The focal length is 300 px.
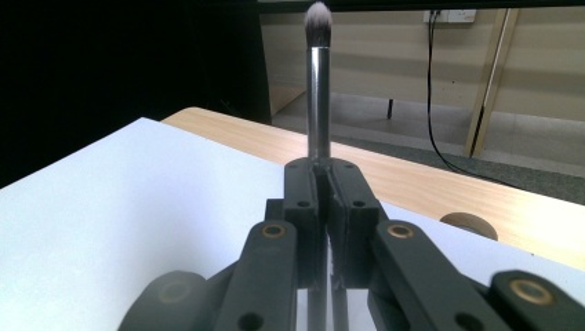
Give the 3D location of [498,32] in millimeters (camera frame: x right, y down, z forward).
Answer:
(717, -459, 1031)

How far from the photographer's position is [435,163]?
138.1 cm

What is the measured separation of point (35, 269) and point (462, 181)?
1.488 ft

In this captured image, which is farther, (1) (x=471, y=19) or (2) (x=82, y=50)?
(1) (x=471, y=19)

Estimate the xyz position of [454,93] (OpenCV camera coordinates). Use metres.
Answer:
(0.669, -0.294, 1.226)

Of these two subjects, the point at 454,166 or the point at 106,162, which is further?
the point at 454,166

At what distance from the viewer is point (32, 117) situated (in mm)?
683

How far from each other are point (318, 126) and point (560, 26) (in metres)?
1.251

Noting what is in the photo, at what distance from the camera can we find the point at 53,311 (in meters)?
0.251

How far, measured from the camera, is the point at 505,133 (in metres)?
1.460

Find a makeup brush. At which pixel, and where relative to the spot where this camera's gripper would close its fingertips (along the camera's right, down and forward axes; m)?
(318, 88), offset (0.001, -0.035, 0.001)

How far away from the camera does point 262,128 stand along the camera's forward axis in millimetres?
500

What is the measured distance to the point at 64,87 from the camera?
71.9 centimetres

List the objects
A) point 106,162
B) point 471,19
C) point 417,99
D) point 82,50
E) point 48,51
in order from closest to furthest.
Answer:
point 106,162 → point 48,51 → point 82,50 → point 471,19 → point 417,99

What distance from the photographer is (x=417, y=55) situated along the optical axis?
3.970 ft

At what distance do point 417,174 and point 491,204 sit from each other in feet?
0.268

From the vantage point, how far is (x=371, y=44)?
1.290m

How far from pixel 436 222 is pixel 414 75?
114.9cm
